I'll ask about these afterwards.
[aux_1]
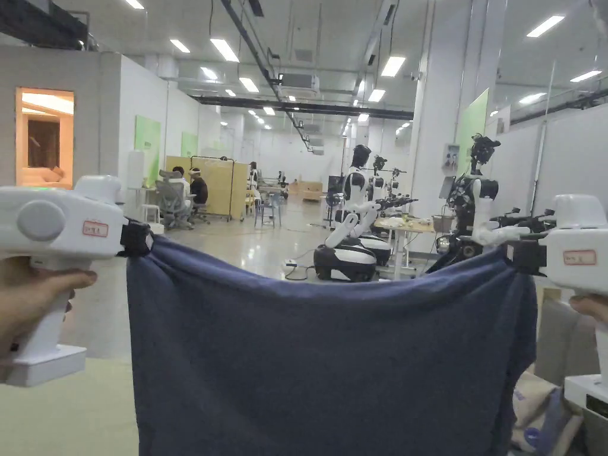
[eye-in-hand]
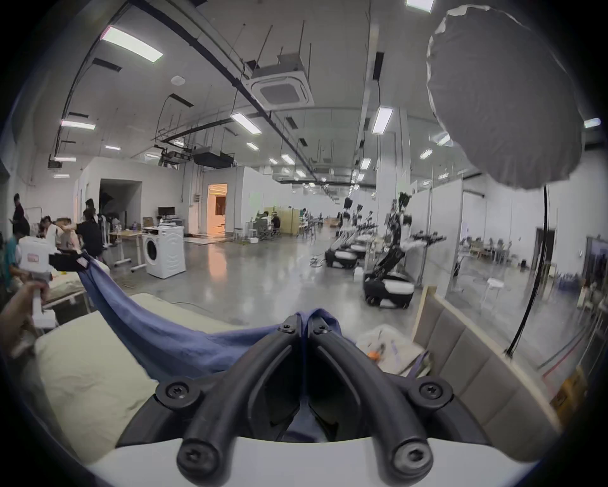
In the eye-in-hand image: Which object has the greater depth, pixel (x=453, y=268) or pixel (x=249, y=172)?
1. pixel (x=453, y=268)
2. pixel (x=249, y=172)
2.
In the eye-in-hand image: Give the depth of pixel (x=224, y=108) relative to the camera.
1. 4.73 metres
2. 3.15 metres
1.
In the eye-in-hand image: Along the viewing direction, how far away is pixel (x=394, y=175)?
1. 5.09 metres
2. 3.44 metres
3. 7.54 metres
1.
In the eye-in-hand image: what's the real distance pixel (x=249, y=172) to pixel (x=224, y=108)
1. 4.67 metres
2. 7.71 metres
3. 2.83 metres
3.
